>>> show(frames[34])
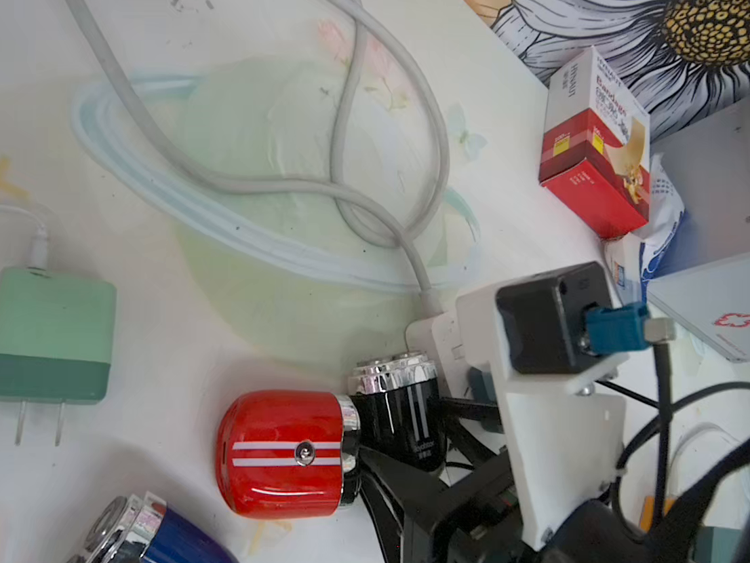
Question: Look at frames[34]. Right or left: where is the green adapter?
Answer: left

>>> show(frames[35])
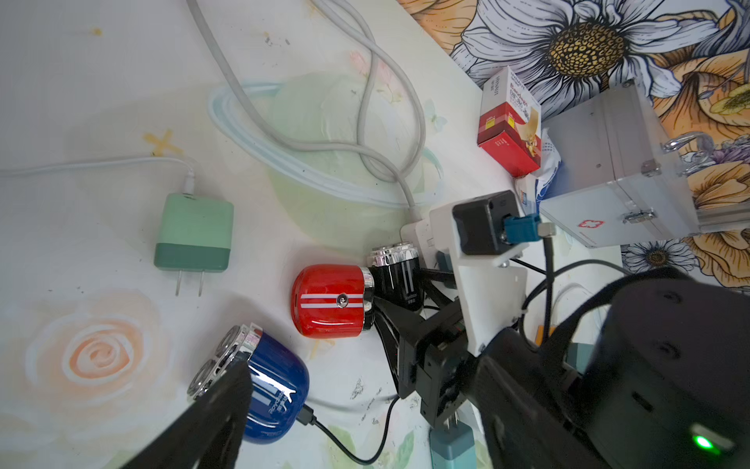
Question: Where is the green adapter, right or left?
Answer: left

